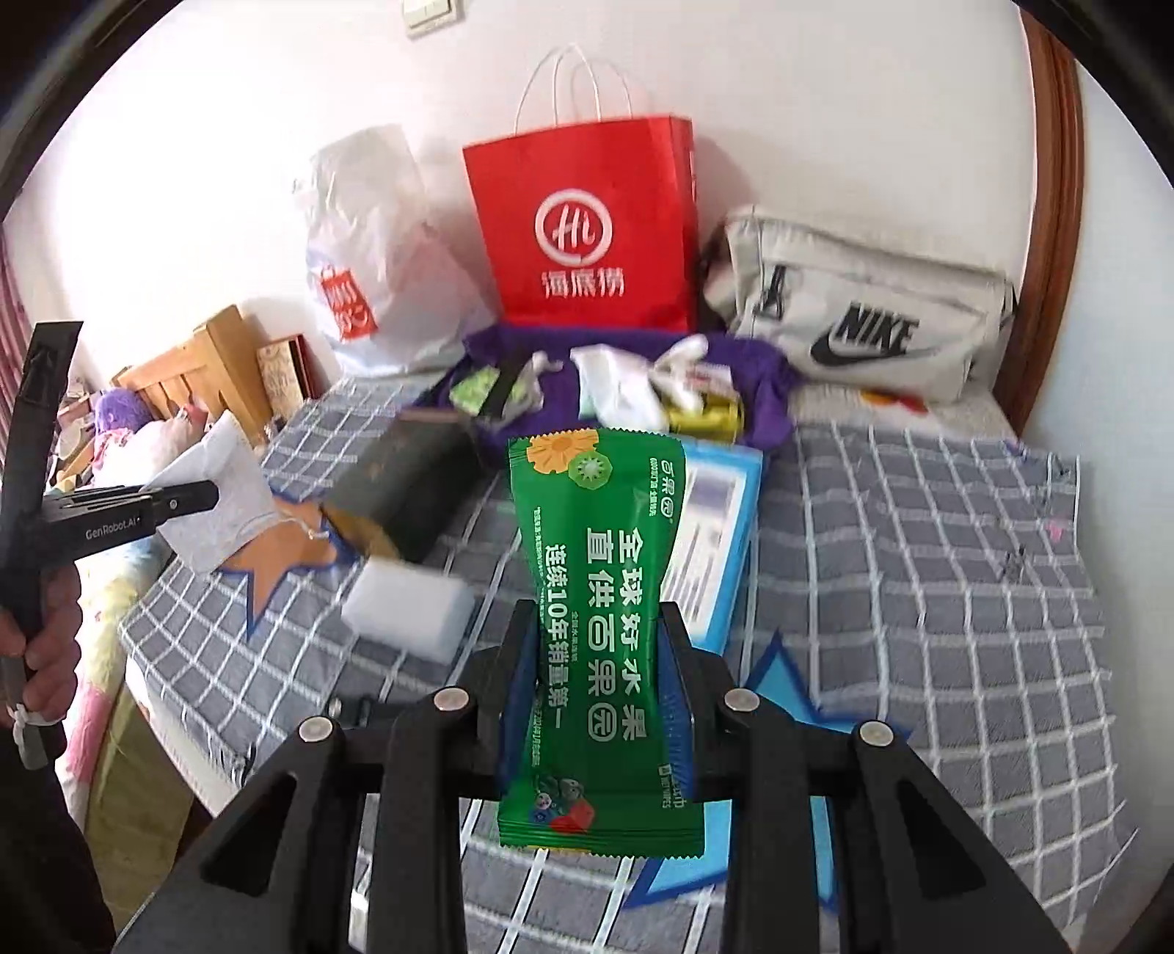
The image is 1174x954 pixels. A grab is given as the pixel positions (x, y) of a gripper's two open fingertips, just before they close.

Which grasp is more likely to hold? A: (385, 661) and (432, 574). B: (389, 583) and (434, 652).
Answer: A

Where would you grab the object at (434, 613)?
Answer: [[376, 670], [440, 566]]

